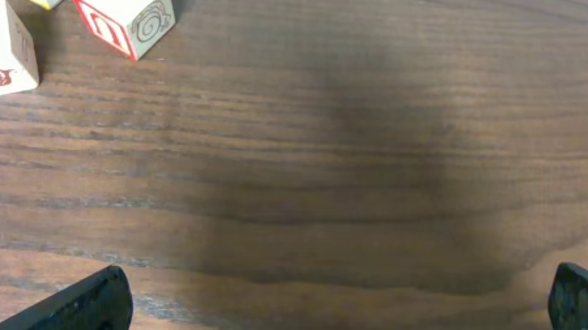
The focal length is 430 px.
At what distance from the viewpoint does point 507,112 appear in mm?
242

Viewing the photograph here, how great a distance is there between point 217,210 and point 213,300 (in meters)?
0.039

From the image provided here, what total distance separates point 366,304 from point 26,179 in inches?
6.27

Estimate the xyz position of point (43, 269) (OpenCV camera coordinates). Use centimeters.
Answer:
(-10.1, 4.2, 18.3)

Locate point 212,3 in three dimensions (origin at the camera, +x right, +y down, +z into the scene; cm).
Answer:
(-4.5, -9.1, 23.8)

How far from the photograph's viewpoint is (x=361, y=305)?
0.194 metres

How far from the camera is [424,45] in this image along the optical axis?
9.86 inches

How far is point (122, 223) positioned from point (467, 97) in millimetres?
195

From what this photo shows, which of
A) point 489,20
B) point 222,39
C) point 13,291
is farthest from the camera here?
point 489,20

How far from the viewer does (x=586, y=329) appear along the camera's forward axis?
0.079 metres

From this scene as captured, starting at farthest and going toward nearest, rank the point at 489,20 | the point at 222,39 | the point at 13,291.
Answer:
the point at 489,20, the point at 222,39, the point at 13,291

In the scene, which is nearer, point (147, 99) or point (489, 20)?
point (147, 99)

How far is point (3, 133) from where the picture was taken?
198 millimetres

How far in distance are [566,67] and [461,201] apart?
0.432 feet

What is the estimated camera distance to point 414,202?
0.215 m

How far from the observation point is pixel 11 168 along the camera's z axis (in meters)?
0.194

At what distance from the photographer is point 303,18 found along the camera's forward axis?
24.4 centimetres

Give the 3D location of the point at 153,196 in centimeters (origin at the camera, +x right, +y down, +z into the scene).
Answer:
(-6.3, 1.4, 19.8)

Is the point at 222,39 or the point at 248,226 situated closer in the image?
the point at 248,226

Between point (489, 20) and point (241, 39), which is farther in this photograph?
point (489, 20)

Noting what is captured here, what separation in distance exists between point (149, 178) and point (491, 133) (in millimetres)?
185

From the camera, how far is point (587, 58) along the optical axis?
0.880 feet

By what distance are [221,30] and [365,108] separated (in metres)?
0.089
